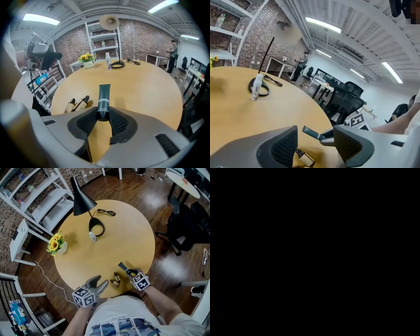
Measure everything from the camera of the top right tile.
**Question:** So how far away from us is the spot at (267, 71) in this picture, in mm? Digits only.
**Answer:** 2780

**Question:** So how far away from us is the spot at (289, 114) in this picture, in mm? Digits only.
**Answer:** 365

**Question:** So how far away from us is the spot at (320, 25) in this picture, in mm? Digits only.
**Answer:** 2598

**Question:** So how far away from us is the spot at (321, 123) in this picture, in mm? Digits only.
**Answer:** 432

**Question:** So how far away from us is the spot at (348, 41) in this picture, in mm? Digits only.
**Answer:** 2559

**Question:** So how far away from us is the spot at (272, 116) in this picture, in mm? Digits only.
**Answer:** 287

